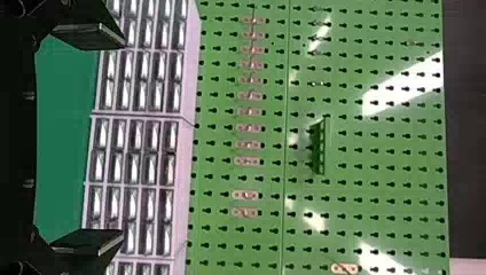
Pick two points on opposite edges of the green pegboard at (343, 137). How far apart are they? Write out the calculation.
True span ≈ 76.5 cm
Edges: (196, 137), (444, 137)
Apparent span = 444 - 196 = 248 px
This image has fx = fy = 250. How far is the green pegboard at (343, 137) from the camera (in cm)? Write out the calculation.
Depth = focal length · true span / apparent span = 250 · 76.5 / 248 = 77.1 cm
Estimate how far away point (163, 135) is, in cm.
58.7
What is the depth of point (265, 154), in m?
0.75
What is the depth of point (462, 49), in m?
0.85
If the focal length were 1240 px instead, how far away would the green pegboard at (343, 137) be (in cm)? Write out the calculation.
Depth = focal length · true span / apparent span = 1240 · 76.5 / 248 = 382.5 cm
